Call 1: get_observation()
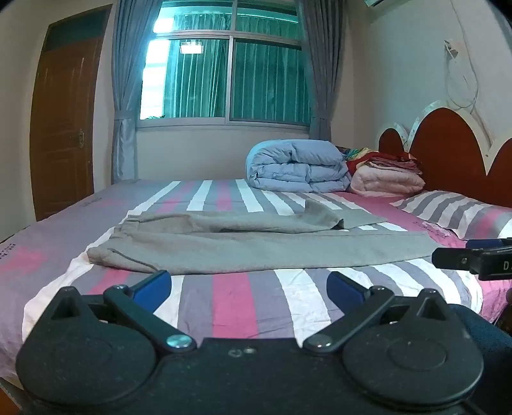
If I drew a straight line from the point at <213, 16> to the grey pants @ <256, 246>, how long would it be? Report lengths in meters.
roughly 2.2m
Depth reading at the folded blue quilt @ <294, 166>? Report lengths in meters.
roughly 1.1m
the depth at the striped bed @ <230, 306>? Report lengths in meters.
roughly 0.3m
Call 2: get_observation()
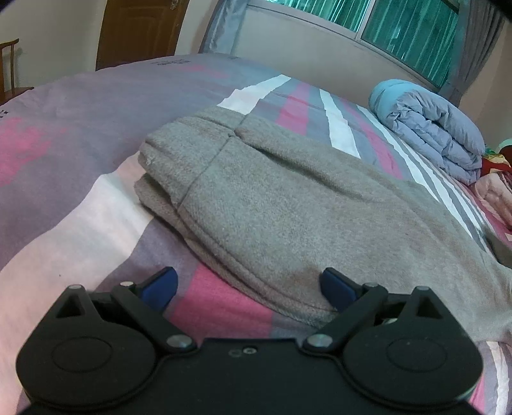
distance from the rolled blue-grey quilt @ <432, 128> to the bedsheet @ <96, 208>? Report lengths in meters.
roughly 1.0m
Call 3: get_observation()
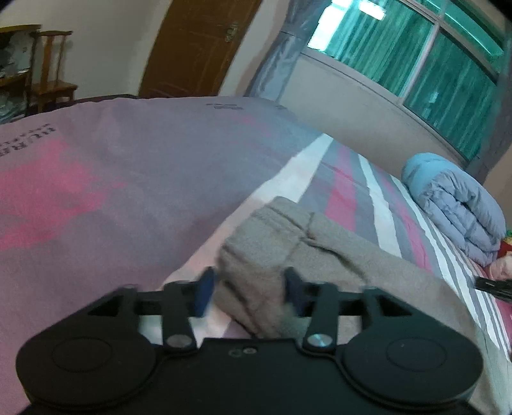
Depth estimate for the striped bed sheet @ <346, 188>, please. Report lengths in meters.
roughly 0.5m
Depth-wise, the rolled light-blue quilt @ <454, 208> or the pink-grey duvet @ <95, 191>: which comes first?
the pink-grey duvet
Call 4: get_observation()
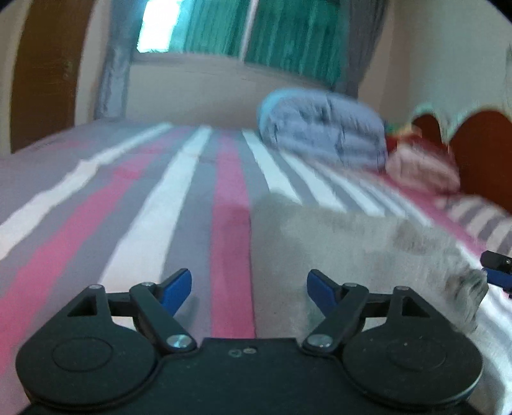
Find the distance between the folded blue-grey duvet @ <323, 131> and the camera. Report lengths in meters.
roughly 0.8m
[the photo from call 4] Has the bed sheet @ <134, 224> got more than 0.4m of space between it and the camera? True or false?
false
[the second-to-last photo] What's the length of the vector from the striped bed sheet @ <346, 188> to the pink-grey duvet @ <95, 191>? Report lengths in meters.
roughly 0.4m
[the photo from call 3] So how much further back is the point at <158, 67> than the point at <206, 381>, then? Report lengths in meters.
roughly 1.5m
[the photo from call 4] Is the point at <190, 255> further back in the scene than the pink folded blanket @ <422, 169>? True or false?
false
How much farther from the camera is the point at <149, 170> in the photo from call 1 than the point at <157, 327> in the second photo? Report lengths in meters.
1.7m
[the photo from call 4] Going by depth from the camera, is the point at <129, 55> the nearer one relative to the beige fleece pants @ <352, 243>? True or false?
false
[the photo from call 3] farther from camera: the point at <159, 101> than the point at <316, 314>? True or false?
true
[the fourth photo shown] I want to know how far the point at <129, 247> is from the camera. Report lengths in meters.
roughly 0.2m
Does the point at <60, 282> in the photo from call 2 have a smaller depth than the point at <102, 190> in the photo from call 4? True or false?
true
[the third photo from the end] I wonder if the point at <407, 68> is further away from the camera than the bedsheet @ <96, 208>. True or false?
true
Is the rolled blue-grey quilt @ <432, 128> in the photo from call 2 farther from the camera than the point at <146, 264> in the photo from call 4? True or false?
true
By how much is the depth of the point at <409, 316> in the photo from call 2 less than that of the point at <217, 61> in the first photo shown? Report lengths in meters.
1.6m
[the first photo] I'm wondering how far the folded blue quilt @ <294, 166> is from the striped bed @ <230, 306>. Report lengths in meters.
roughly 0.9m
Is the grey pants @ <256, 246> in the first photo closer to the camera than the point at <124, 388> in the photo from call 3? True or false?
false
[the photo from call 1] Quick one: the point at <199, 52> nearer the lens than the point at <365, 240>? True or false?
false
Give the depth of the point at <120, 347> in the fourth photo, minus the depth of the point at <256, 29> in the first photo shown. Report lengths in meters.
-1.6m
